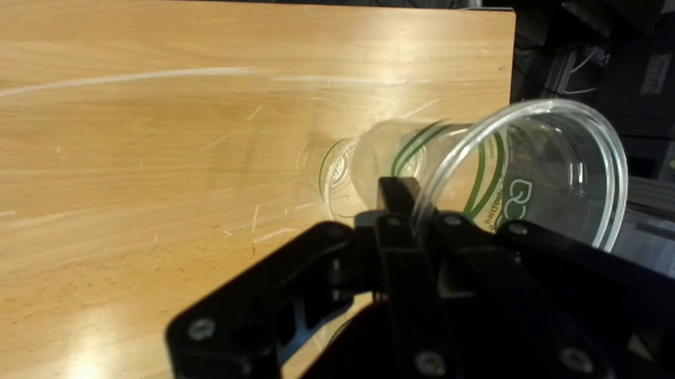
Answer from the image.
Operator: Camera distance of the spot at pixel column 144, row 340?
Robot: Approx. 347 mm.
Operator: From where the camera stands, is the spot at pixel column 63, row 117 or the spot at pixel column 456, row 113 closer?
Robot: The spot at pixel column 63, row 117.
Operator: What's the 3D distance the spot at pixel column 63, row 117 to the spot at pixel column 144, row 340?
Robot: Approx. 201 mm.
